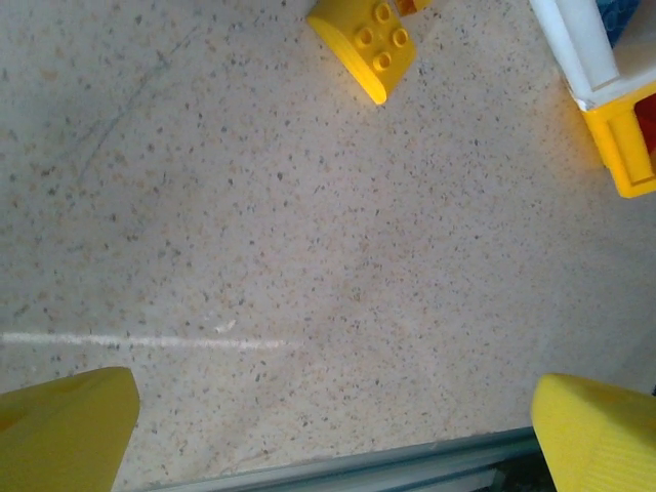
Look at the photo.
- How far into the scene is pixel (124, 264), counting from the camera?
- Approx. 19.2 cm.
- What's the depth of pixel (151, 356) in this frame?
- Approx. 21.0 cm.
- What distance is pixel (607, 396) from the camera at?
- Approx. 7.7 cm.
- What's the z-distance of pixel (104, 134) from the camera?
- Approx. 17.4 cm.
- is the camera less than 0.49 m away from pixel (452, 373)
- Yep.
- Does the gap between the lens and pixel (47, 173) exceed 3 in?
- Yep.
